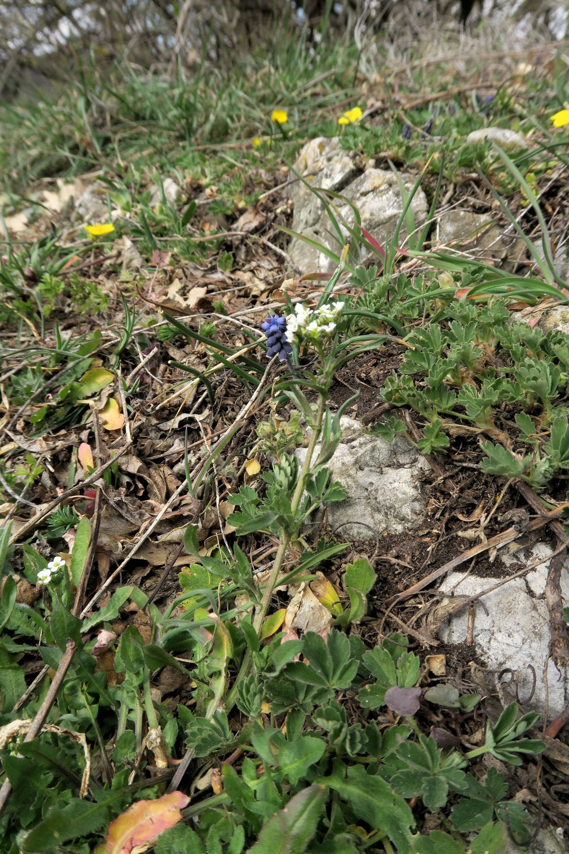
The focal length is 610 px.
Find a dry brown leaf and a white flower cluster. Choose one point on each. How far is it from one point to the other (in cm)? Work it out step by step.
Dry brown leaf: at (306, 612), depth ~ 30.8 cm
White flower cluster: at (313, 322), depth ~ 28.9 cm
Gap across the image ~ 14.4 cm
Depth gap = 30.8 - 28.9 = 1.9 cm
Straight-line distance = sqrt(gap across the image**2 + depth gap**2) = sqrt(14.4**2 + 1.9**2) = 14.5 cm
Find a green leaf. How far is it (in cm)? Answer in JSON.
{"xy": [80, 549], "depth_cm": 34.8}
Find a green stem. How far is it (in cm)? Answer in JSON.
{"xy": [282, 548], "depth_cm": 29.9}
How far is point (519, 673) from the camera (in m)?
0.279
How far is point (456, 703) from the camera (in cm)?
26.6
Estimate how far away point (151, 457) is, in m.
0.405
